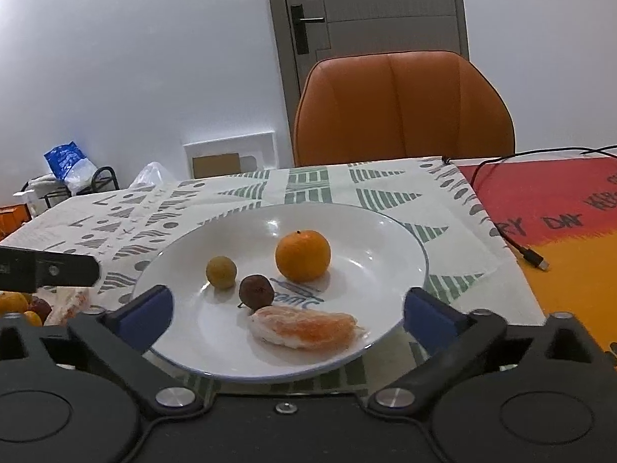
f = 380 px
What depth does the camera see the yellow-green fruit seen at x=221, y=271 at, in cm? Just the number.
28.7
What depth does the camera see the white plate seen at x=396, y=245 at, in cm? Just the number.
26.8
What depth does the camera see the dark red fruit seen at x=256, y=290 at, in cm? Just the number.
26.0
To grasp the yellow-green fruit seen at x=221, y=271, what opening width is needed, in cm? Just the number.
2.5
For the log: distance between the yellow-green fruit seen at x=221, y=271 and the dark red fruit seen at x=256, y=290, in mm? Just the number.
41
